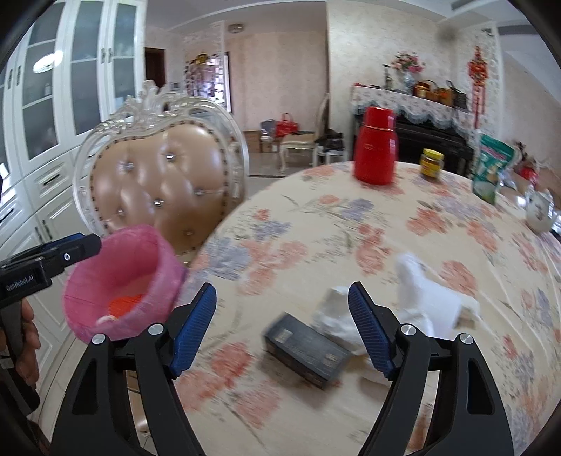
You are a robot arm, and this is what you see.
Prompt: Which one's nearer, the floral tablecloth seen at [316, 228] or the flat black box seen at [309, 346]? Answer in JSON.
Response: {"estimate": "flat black box"}

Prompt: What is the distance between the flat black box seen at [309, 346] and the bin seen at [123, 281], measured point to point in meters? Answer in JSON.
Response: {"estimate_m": 0.434}

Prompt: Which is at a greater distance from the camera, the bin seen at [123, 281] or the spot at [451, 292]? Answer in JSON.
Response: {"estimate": "bin seen at [123, 281]"}

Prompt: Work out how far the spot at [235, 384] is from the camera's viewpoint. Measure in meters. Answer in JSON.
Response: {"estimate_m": 0.184}

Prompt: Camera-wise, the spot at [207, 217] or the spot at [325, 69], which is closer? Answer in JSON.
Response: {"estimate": "spot at [207, 217]"}

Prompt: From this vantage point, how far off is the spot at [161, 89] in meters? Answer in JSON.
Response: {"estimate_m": 0.448}

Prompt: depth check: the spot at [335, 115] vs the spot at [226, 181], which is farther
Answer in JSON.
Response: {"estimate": "spot at [335, 115]"}

